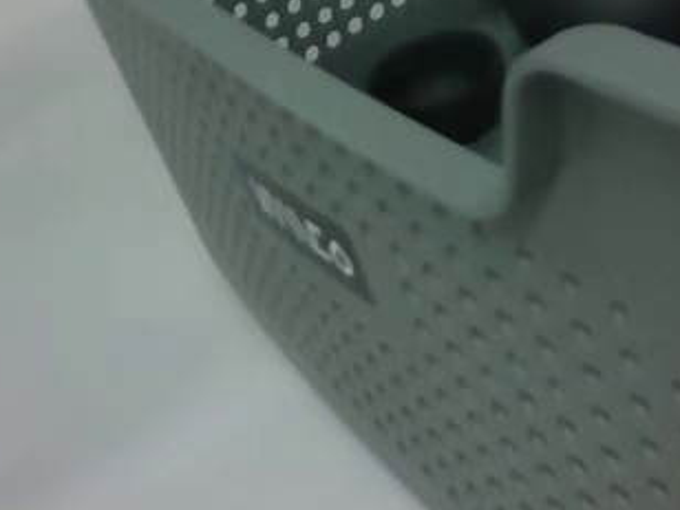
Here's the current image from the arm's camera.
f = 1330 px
The small dark teacup at [433, 85] is at a depth of 48.6 cm.
From the look of it, the point at [204, 133] is 32.8 cm from the camera.
The point at [274, 294] lies at roughly 35.6 cm from the camera.
The estimated depth of the point at [177, 290] from the camera is 46.0 cm.
